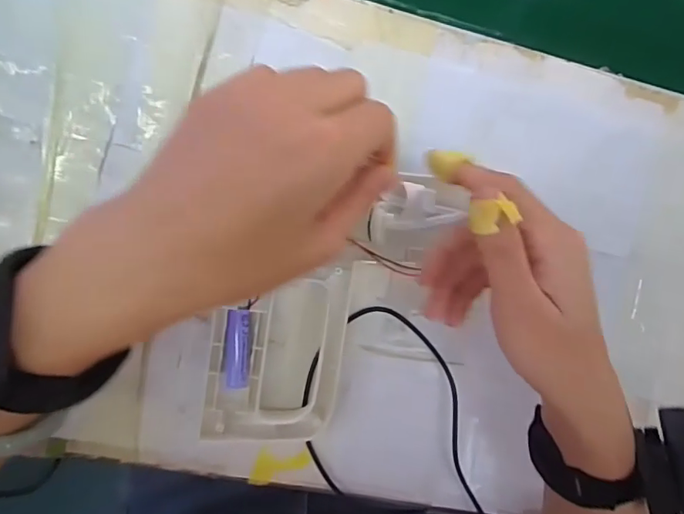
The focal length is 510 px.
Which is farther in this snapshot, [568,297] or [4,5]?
[4,5]

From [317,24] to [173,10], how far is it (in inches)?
3.68

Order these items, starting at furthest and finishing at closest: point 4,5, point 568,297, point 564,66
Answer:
1. point 564,66
2. point 4,5
3. point 568,297

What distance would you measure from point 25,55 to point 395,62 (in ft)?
0.772

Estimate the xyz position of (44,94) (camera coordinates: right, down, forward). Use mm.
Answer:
(-186, -102, 320)

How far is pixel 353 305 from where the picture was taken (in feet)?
1.167

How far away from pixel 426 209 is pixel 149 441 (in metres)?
0.244

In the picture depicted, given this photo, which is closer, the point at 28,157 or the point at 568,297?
the point at 568,297

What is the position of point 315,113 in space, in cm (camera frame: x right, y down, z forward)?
(-0.9, -5.1, 17.9)

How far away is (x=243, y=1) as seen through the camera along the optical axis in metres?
0.334

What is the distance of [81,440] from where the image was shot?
34.6 cm

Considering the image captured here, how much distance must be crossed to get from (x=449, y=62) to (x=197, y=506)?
17.20 inches

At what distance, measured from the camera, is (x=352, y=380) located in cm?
36.8

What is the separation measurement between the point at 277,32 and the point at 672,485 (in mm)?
345

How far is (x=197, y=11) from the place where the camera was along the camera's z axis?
331 mm

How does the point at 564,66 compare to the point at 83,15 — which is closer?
the point at 83,15

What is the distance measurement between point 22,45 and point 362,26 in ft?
0.705

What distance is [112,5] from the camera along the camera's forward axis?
0.319 m

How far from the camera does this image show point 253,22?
1.096 ft

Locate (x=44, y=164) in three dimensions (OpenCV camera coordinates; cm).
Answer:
(-18.9, -5.9, 32.6)

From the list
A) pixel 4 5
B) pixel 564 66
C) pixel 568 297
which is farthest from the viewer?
pixel 564 66

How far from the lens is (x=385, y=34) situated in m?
0.344

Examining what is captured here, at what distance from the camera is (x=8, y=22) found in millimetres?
314
